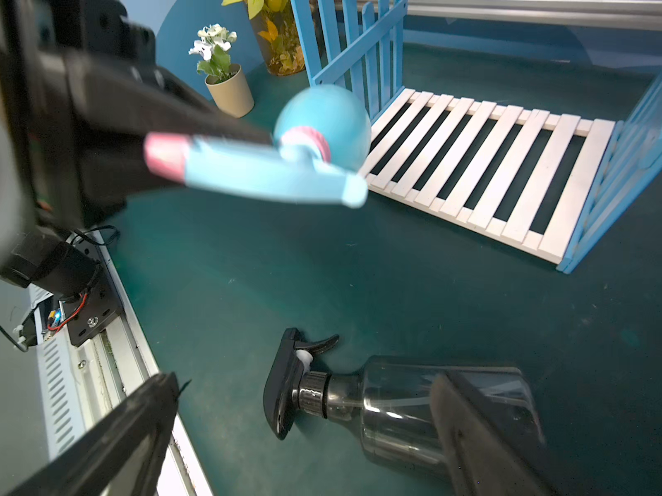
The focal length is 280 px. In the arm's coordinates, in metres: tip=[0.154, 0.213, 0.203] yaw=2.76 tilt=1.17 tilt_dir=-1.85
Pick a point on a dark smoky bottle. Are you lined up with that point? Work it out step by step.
Dark smoky bottle: at (408, 411)
Where the gripper would land, going straight down: (355, 447)
Error right in the picture ≈ 0.044 m
Error up in the picture ≈ 0.013 m
Picture right, in the arm's axes = (cos(yaw), sin(yaw)) = (cos(2.76), sin(2.76)) = (-0.928, 0.372)
Picture up, in the arm's axes = (-sin(yaw), cos(yaw)) = (-0.372, -0.928)
Move = error right × picture right + error up × picture up = 0.044 × (-0.928, 0.372) + 0.013 × (-0.372, -0.928) = (-0.046, 0.004) m
New position = tip + move = (0.154, 0.213) + (-0.046, 0.004) = (0.108, 0.217) m
Length of the move = √((-0.046)² + 0.004²) = 0.046 m
Lined up (within 0.02 m)? 0.046 ≥ 0.02, so no
